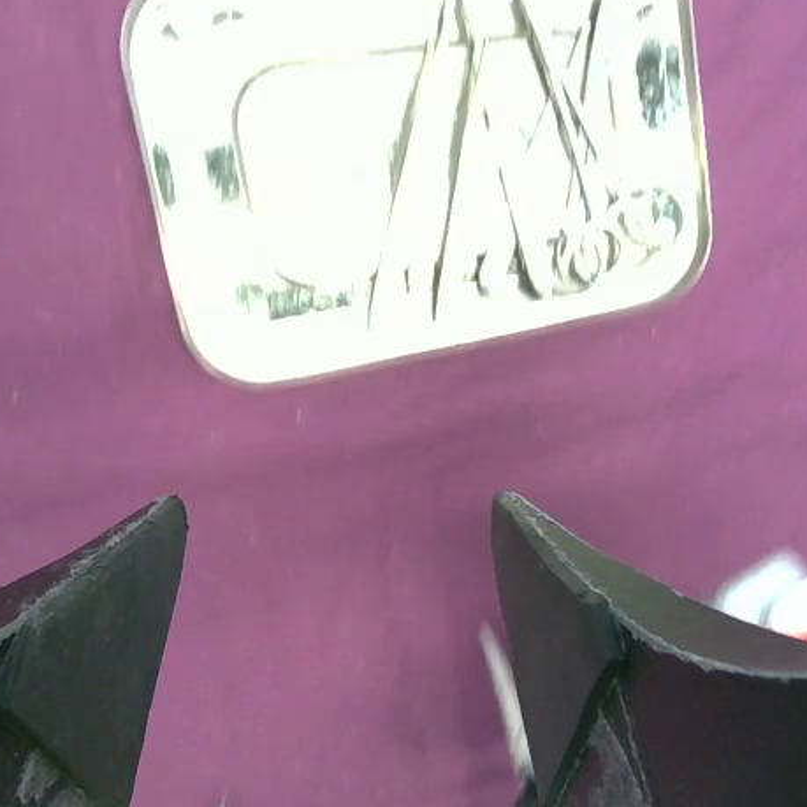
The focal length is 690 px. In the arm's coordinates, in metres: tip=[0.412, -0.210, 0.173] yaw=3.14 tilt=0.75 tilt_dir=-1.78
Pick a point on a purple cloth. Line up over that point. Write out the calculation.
Purple cloth: at (4, 385)
Going straight down, the gripper lands at: (286, 408)
Error right in the image ≈ -0.112 m
Error up in the image ≈ 0.012 m
Image right, in the arm's axes = (cos(yaw), sin(yaw)) = (cos(3.14), sin(3.14)) = (-1.000, 0.002)
Image up, in the arm's axes = (-sin(yaw), cos(yaw)) = (-0.002, -1.000)
Move = error right × image right + error up × image up = -0.112 × (-1.000, 0.002) + 0.012 × (-0.002, -1.000) = (0.112, -0.012) m
Goal = tip + move = (0.412, -0.210) + (0.112, -0.012) = (0.524, -0.222) m
Length of the move = √(0.112² + (-0.012)²) = 0.113 m
Already lined up (within 0.02 m)? 0.113 ≥ 0.02, so no
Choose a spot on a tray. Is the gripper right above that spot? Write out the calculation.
Tray: at (414, 160)
Going straight down, the gripper lands at: (286, 408)
Error right in the image ≈ 0.056 m
Error up in the image ≈ 0.107 m
Image right, in the arm's axes = (cos(yaw), sin(yaw)) = (cos(3.14), sin(3.14)) = (-1.000, 0.002)
Image up, in the arm's axes = (-sin(yaw), cos(yaw)) = (-0.002, -1.000)
Move = error right × image right + error up × image up = 0.056 × (-1.000, 0.002) + 0.107 × (-0.002, -1.000) = (-0.056, -0.107) m
Goal = tip + move = (0.412, -0.210) + (-0.056, -0.107) = (0.356, -0.317) m
Length of the move = √((-0.056)² + (-0.107)²) = 0.121 m
Lined up (within 0.02 m)? 0.121 ≥ 0.02, so no
